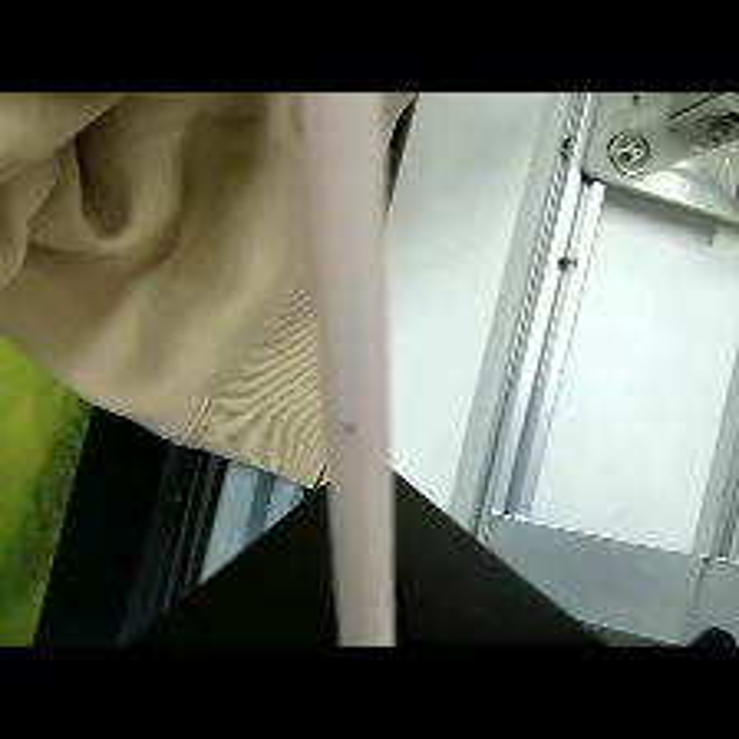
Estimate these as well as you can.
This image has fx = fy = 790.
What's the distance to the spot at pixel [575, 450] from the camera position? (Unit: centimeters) Maybe 37.6 centimeters.
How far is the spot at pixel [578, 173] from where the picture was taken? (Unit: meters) About 0.360 meters from the camera.
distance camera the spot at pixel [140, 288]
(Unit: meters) Roughly 0.320 meters from the viewpoint.
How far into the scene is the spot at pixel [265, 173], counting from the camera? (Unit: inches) Maybe 11.9 inches.
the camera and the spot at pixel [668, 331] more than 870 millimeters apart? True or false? False
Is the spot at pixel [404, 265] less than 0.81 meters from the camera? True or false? True
